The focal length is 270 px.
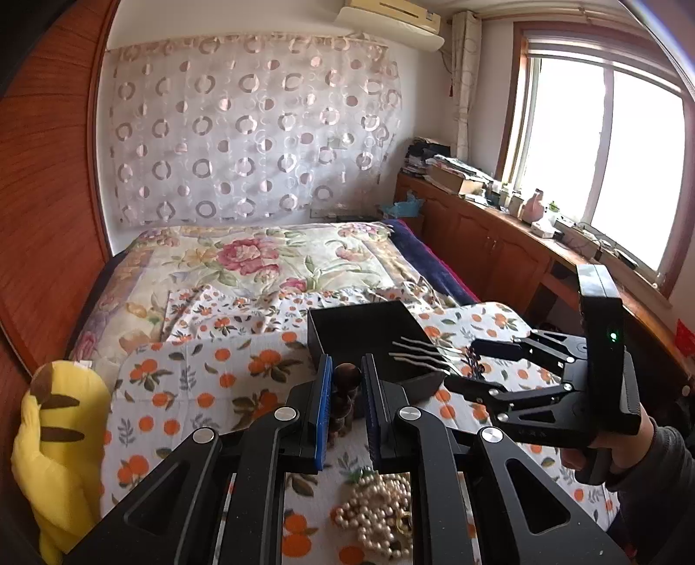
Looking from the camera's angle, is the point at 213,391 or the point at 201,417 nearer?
the point at 201,417

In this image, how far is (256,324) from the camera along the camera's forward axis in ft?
2.337

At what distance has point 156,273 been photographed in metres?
0.823

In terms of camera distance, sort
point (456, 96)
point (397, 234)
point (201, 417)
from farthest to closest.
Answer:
point (456, 96), point (397, 234), point (201, 417)

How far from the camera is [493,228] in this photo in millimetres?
1379

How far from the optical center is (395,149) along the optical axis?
2004 mm

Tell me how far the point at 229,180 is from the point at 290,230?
2.895 ft

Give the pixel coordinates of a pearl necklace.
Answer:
(378,517)

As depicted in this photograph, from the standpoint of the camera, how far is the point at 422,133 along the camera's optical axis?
6.493 feet

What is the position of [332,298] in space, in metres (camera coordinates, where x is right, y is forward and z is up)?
(-0.049, 0.890, -0.008)

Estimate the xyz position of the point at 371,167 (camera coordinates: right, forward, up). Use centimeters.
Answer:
(20.1, 201.1, 105.5)

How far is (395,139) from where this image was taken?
6.390 ft

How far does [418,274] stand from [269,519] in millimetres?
1132

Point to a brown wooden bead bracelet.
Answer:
(345, 380)

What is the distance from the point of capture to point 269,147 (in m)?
1.675

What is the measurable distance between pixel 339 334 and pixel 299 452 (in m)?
0.283

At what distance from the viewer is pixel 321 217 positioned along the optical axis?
215.7 centimetres

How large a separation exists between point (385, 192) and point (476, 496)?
7.780ft

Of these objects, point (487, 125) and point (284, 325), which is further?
point (487, 125)

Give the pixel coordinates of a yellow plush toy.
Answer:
(60,443)
